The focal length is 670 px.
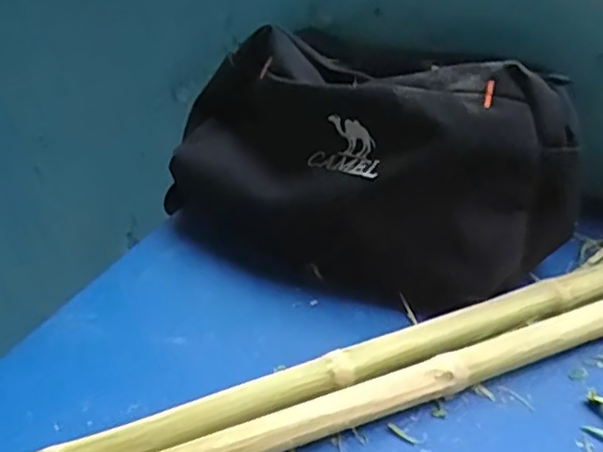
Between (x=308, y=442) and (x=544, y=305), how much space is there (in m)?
0.166

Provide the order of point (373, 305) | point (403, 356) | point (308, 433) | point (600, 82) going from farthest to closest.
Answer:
1. point (600, 82)
2. point (373, 305)
3. point (403, 356)
4. point (308, 433)

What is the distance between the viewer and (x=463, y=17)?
517 millimetres

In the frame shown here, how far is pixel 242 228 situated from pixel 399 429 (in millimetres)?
188

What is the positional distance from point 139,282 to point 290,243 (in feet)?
0.339

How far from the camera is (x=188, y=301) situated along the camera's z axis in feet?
1.426

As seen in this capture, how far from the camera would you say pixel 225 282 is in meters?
0.453

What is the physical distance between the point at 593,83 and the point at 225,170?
0.273 meters

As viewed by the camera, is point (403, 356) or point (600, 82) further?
point (600, 82)

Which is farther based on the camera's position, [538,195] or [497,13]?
[497,13]

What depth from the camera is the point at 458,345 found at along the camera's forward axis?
375 millimetres

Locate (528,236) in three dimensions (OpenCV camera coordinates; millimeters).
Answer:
(135, 6, 400)

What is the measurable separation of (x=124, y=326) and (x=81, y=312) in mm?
32

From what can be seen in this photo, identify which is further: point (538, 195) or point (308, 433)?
point (538, 195)

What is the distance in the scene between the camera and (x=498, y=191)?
0.399 m

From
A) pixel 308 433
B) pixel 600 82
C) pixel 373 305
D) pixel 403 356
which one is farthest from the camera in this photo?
pixel 600 82

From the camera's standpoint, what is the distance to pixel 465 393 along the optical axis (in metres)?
0.365

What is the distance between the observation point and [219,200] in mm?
491

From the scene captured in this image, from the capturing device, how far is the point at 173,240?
0.492 meters

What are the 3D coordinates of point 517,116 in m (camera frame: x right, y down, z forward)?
(0.125, -0.064, 0.391)

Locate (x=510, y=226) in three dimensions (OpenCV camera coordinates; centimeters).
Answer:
(12.5, 0.0, 40.2)

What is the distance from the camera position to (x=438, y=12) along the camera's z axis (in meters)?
0.525

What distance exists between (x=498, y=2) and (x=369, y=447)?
0.337 m
